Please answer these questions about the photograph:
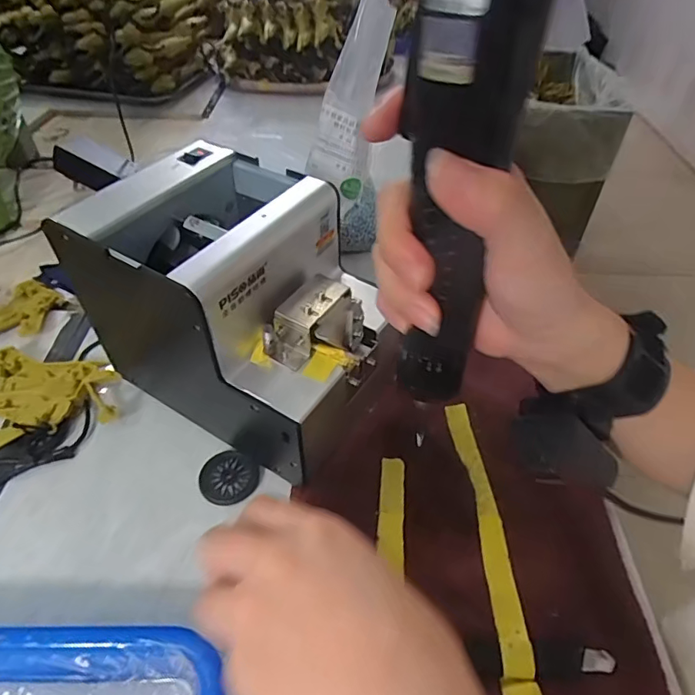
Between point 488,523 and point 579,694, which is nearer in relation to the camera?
point 579,694

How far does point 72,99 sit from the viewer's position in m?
0.743

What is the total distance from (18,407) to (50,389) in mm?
23

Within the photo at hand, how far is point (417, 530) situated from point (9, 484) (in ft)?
0.872

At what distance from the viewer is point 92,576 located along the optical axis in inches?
11.42

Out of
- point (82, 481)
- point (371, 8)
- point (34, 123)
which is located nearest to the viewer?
point (82, 481)

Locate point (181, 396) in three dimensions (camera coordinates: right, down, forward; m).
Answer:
(-0.122, 0.036, 0.365)

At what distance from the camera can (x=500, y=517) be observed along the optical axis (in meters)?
0.311

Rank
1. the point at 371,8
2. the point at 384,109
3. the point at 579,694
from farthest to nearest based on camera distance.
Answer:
the point at 371,8 > the point at 579,694 > the point at 384,109

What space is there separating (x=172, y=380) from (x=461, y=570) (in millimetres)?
237

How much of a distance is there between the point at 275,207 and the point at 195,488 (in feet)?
0.613

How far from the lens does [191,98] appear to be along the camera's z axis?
30.33 inches

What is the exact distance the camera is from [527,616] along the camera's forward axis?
272mm

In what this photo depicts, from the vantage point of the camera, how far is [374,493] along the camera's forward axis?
1.051 ft

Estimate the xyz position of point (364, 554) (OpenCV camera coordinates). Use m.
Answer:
(0.006, 0.076, 0.183)

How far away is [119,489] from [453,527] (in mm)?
216

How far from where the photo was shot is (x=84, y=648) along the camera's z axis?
0.245 m

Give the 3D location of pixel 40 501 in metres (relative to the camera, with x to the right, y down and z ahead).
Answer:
(-0.197, 0.099, 0.320)

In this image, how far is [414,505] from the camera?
12.47 inches

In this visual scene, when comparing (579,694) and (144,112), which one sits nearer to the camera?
(579,694)

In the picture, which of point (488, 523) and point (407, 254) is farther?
point (488, 523)

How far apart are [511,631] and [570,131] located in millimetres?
1104

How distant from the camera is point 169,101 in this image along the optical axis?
2.523 feet
